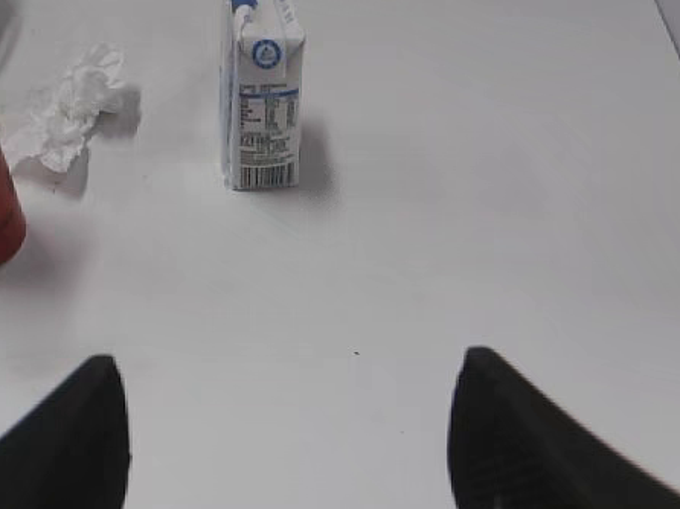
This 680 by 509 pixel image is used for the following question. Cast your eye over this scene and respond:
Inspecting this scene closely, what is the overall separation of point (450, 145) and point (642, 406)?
0.625ft

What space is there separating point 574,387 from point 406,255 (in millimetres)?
109

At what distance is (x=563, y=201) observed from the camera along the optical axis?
1.485 feet

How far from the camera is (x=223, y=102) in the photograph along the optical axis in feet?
1.366

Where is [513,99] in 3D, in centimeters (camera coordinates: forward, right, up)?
(50.7, 11.5, 10.3)

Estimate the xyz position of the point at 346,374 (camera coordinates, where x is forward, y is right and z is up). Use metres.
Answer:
(0.362, 0.003, -0.058)

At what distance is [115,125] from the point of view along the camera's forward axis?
44.9 centimetres

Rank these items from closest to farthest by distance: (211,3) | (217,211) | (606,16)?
(217,211) < (211,3) < (606,16)

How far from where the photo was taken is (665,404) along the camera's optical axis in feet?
1.226

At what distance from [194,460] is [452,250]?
182mm

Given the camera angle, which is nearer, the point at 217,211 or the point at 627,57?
the point at 217,211

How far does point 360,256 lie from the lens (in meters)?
0.409

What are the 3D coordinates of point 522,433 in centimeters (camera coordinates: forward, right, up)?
(9.2, 2.2, -2.2)

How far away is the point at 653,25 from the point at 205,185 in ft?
1.218

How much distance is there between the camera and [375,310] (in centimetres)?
38.8

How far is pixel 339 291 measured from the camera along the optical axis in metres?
0.392

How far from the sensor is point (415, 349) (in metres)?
0.376

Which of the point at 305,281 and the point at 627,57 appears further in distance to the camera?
the point at 627,57

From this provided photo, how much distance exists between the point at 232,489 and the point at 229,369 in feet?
0.193

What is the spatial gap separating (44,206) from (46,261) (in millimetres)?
39

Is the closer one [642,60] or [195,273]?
[195,273]

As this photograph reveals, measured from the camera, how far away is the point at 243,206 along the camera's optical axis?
0.421 m

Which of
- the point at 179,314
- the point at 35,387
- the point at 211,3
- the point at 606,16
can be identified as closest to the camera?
the point at 35,387
